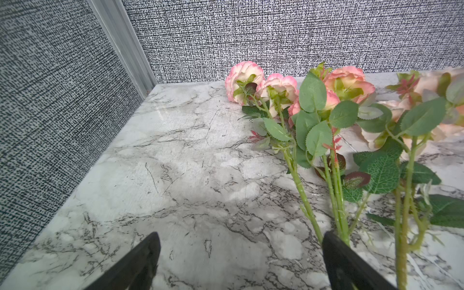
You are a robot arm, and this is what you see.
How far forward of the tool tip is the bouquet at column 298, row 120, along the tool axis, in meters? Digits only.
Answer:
0.148
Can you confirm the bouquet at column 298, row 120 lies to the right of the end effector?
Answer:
Yes.
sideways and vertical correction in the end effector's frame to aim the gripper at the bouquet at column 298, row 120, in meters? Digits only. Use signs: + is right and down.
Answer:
0.082, -0.021
